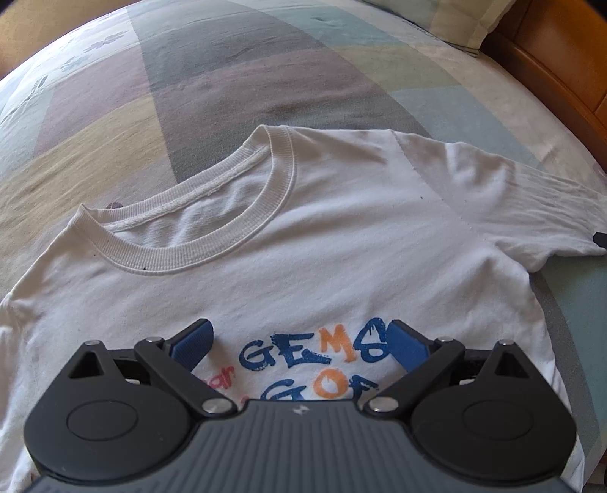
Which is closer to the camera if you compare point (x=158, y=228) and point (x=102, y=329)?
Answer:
Point (x=102, y=329).
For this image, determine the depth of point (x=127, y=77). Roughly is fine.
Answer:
11 inches.
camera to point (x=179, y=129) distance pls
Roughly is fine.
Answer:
9 inches.
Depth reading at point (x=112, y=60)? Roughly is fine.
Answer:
12 inches.
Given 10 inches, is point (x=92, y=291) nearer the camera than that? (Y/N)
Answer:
Y.
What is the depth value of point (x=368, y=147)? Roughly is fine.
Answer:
9 inches.
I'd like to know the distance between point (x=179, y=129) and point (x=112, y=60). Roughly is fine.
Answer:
12 inches.
